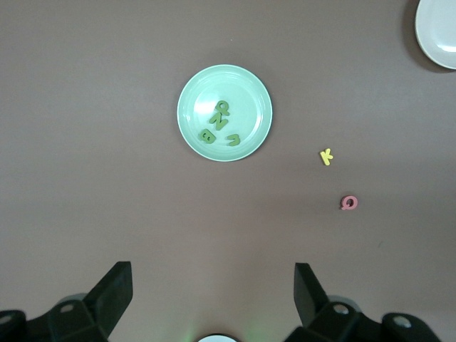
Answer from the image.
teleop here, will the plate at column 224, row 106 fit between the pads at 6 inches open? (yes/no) No
